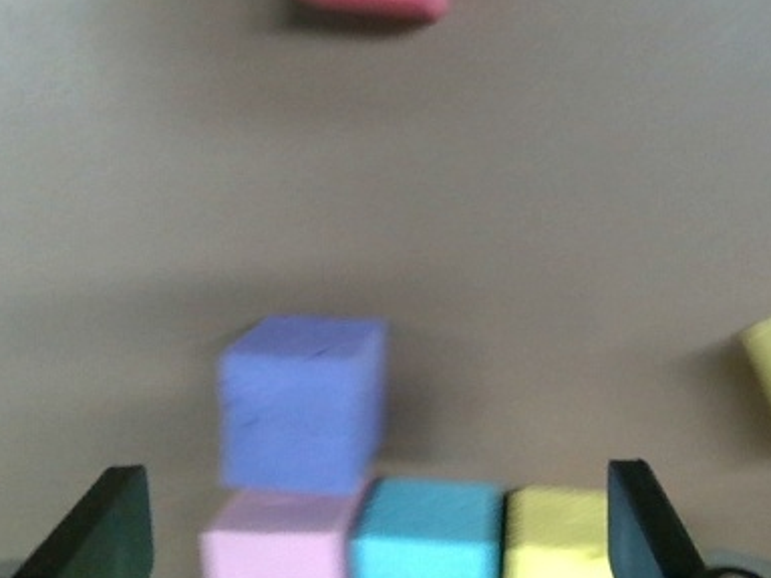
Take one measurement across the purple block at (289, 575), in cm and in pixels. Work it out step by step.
True size ≈ 6.5 cm
Opposite edges: (204, 575), (347, 575)
Size in pixels = 347 - 204 = 143 px
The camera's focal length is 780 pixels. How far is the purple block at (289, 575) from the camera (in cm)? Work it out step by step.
Distance = focal length * true size / size in pixels = 780 * 6.5 / 143 = 35.5 cm
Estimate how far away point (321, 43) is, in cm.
37.8
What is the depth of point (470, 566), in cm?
33.5
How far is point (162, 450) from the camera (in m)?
0.412
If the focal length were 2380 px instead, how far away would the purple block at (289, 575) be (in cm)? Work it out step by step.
Distance = focal length * true size / size in pixels = 2380 * 6.5 / 143 = 108.2 cm
